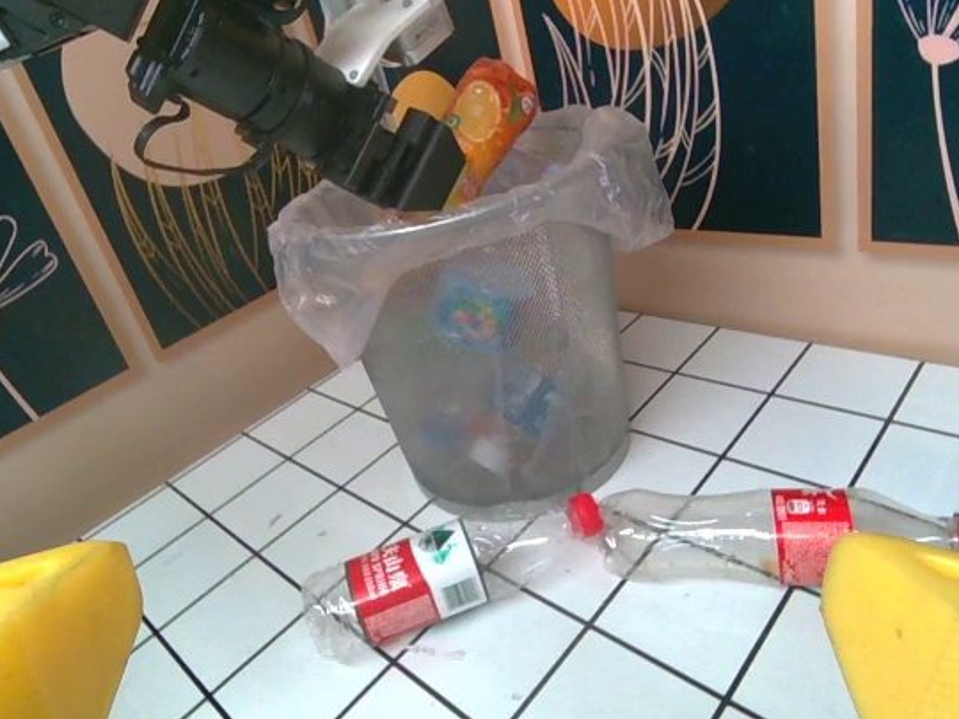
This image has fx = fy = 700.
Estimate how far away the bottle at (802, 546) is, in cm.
44.9
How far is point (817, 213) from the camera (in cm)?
65.6
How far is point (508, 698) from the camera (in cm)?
45.0
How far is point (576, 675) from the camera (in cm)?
45.2
